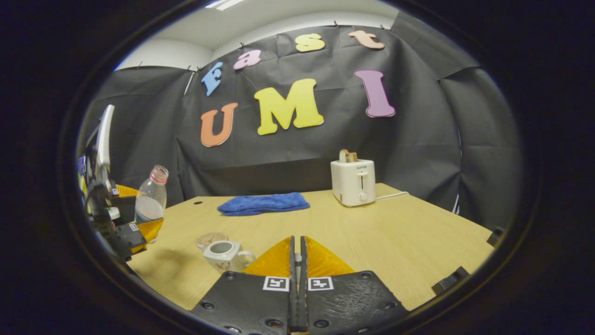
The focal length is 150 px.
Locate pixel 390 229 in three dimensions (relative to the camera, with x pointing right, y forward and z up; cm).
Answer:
(21.8, 28.3, -15.8)

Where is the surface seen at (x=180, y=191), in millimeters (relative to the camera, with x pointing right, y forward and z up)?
(-924, 875, -175)

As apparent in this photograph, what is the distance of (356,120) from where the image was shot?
627 millimetres

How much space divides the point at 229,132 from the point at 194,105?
1.808ft

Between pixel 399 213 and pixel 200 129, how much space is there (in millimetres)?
1247

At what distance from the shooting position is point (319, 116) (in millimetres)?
688

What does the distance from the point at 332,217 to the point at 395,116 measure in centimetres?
59.8

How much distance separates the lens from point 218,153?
2.717 ft

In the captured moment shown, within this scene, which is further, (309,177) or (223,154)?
(223,154)

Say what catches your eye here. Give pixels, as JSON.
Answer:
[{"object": "bottle", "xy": [150, 199]}]

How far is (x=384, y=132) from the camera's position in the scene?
0.601 m

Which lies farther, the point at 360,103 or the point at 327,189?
the point at 327,189

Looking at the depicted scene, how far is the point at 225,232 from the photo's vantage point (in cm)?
36.1

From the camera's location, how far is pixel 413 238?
21.6 cm

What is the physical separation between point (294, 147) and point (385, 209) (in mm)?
522

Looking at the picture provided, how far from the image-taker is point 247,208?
51.4 centimetres

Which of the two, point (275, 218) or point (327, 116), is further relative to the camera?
point (327, 116)

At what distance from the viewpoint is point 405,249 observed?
191mm
